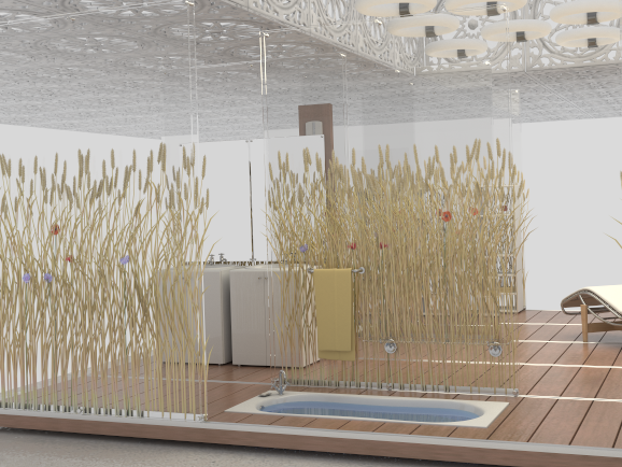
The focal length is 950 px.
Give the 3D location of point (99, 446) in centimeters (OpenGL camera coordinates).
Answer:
(-134, -134, -606)

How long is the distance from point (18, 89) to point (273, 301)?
2.33 m

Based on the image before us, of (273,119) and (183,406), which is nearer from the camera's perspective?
(183,406)

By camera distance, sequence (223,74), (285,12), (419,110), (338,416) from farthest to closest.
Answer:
(223,74) → (285,12) → (419,110) → (338,416)

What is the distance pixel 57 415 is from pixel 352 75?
3.06m

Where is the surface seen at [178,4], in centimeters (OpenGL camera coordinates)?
(-82, 140, -581)

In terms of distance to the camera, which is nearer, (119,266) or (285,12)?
(119,266)

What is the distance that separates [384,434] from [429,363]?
3.97 feet

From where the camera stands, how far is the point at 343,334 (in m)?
6.73

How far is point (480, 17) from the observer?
20.9ft

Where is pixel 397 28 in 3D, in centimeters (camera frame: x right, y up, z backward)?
(60, 142, -658)

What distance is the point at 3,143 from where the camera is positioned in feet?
20.9

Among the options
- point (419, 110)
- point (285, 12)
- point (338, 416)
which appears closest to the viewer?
point (338, 416)

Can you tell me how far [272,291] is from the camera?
276 inches

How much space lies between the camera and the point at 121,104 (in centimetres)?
600

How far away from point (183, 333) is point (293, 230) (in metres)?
1.39

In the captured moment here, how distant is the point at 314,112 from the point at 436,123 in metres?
0.90

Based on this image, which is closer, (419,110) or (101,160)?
(101,160)

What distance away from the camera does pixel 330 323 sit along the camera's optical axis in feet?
22.2

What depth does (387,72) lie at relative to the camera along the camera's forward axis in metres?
6.62

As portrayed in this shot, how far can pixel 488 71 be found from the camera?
636 centimetres

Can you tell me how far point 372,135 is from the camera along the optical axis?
6.68m

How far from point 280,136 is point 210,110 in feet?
5.91
